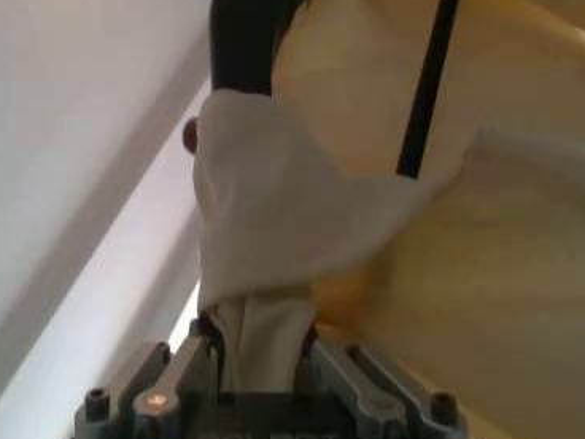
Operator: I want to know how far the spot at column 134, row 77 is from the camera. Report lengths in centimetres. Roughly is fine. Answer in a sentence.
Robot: Seen from the camera, the spot at column 134, row 77 lies at a depth of 274cm.
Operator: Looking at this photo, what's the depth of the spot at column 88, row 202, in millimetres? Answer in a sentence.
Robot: The camera sees the spot at column 88, row 202 at a depth of 2657mm.
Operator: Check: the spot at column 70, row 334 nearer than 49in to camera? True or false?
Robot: false
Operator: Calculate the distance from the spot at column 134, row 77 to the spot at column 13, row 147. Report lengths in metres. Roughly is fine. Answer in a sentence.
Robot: The distance separating the spot at column 134, row 77 and the spot at column 13, row 147 is roughly 0.87m.
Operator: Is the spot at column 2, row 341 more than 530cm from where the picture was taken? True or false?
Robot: false
